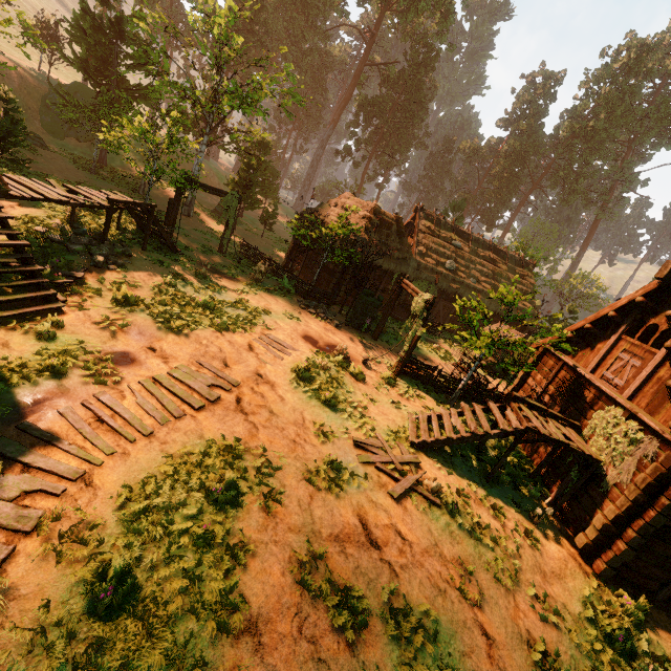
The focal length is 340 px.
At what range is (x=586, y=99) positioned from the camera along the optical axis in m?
50.0

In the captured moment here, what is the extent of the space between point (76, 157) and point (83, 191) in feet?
69.9

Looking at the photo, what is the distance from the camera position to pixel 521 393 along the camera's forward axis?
1511cm

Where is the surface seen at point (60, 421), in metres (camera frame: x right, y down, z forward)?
(-5.08, 1.60, 6.19)

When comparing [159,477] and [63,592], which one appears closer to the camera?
[63,592]

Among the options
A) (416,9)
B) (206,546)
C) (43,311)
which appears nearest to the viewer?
(206,546)

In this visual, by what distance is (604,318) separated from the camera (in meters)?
12.1

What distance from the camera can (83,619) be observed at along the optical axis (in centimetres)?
399

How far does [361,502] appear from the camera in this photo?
7.46 metres

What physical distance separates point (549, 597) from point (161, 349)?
11394 millimetres

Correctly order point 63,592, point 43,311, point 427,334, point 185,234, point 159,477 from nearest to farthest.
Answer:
point 63,592 < point 159,477 < point 43,311 < point 185,234 < point 427,334

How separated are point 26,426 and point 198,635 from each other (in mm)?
4508

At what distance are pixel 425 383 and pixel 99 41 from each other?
36001 millimetres

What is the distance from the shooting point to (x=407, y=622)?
580 centimetres

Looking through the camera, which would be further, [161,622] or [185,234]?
[185,234]

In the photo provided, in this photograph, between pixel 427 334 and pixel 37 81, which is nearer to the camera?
pixel 427 334

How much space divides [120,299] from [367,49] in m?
56.6

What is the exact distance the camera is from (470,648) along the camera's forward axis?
603 centimetres

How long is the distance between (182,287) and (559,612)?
14870mm

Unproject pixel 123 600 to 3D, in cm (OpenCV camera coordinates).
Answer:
(-272, 340, 430)

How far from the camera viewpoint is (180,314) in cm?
1102

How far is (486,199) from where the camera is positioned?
194ft

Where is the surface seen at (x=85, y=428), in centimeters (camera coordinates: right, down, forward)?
(-465, 173, 624)
